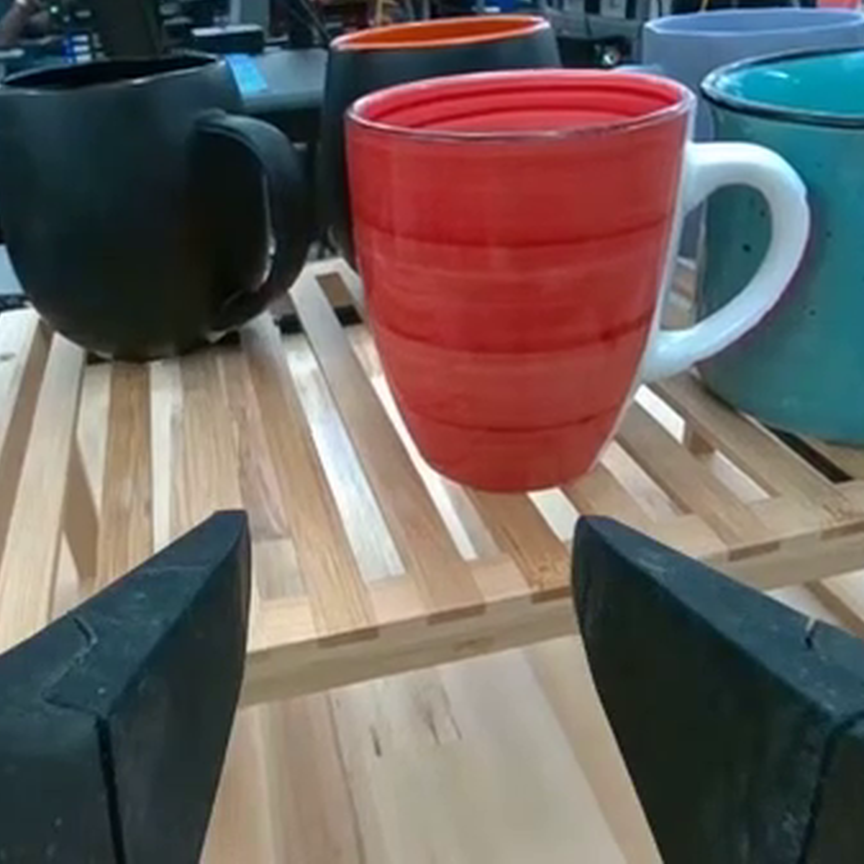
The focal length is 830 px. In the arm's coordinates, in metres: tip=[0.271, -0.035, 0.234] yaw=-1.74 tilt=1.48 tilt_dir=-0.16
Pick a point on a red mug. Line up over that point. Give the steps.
Red mug: pixel (529, 173)
Where the gripper would land: below the image
Error right in the image ≈ 0.033 m
Error up in the image ≈ 0.102 m
Image right, in the arm's axes = (cos(yaw), sin(yaw)) = (cos(-1.74), sin(-1.74)) = (-0.168, -0.986)
Image up, in the arm's axes = (-sin(yaw), cos(yaw)) = (0.986, -0.168)
Move = error right × image right + error up × image up = 0.033 × (-0.168, -0.986) + 0.102 × (0.986, -0.168) = (0.095, -0.050) m
New position = tip + move = (0.271, -0.035) + (0.095, -0.050) = (0.366, -0.085) m
Length of the move = √(0.095² + (-0.050)²) = 0.107 m
Lined up already (within 0.02 m)? 0.107 ≥ 0.02, so no
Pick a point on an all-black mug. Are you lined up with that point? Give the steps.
All-black mug: pixel (155, 208)
Where the gripper would land: below the image
Error right in the image ≈ -0.082 m
Error up in the image ≈ 0.220 m
Image right, in the arm's axes = (cos(yaw), sin(yaw)) = (cos(-1.74), sin(-1.74)) = (-0.168, -0.986)
Image up, in the arm's axes = (-sin(yaw), cos(yaw)) = (0.986, -0.168)
Move = error right × image right + error up × image up = -0.082 × (-0.168, -0.986) + 0.220 × (0.986, -0.168) = (0.231, 0.044) m
New position = tip + move = (0.271, -0.035) + (0.231, 0.044) = (0.502, 0.009) m
Length of the move = √(0.231² + 0.044²) = 0.235 m
Lined up (within 0.02 m)? 0.235 ≥ 0.02, so no
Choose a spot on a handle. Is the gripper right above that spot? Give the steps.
Handle: pixel (724, 162)
Where the gripper would land: below the image
Error right in the image ≈ 0.091 m
Error up in the image ≈ 0.134 m
Image right, in the arm's axes = (cos(yaw), sin(yaw)) = (cos(-1.74), sin(-1.74)) = (-0.168, -0.986)
Image up, in the arm's axes = (-sin(yaw), cos(yaw)) = (0.986, -0.168)
Move = error right × image right + error up × image up = 0.091 × (-0.168, -0.986) + 0.134 × (0.986, -0.168) = (0.117, -0.112) m
New position = tip + move = (0.271, -0.035) + (0.117, -0.112) = (0.388, -0.147) m
Length of the move = √(0.117² + (-0.112)²) = 0.162 m
Lined up (within 0.02 m)? 0.162 ≥ 0.02, so no
